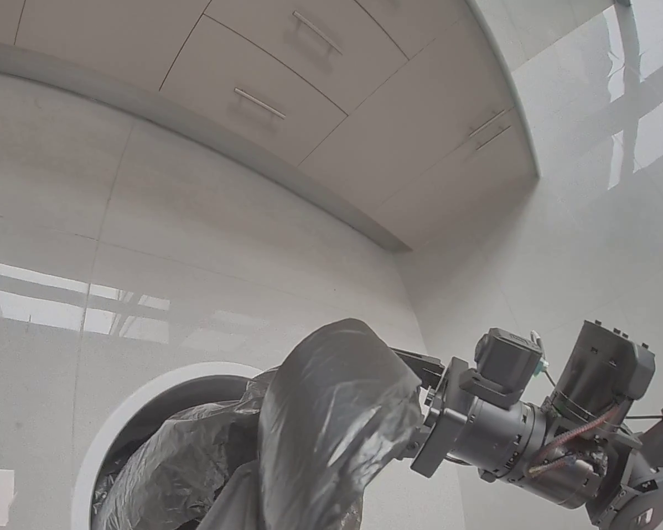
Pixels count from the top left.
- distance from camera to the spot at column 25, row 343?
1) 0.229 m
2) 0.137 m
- 1) 0.229 m
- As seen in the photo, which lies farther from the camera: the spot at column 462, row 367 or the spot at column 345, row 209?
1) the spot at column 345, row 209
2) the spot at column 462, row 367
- 1) the spot at column 345, row 209
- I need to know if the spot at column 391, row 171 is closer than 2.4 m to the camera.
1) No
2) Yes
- 2) Yes
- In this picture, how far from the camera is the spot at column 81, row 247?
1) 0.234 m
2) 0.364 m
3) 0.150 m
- 2) 0.364 m
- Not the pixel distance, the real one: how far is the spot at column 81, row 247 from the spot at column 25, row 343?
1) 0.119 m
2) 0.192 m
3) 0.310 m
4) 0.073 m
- 2) 0.192 m
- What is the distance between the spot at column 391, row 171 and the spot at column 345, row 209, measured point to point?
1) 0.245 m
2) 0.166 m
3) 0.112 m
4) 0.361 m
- 1) 0.245 m
